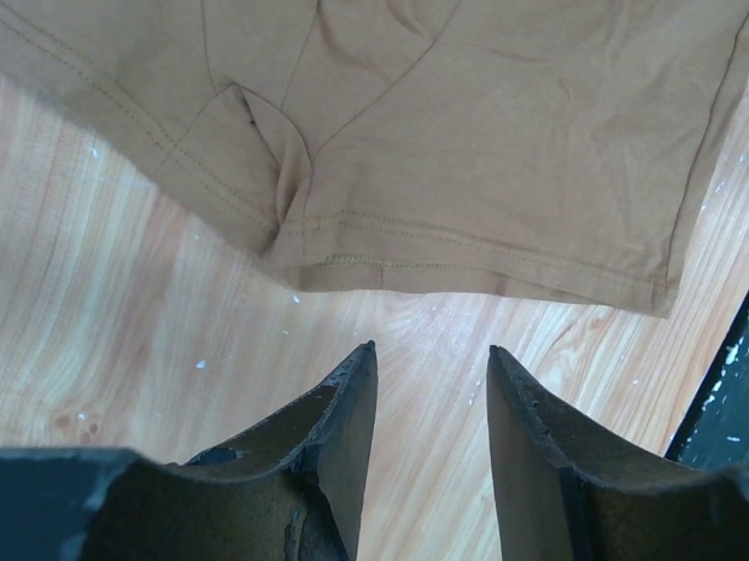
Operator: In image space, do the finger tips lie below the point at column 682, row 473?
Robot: No.
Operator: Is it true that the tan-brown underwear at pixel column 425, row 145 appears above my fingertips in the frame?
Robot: Yes.
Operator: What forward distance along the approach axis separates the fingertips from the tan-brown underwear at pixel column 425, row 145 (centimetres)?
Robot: Roughly 10.0 cm ahead of the tips.
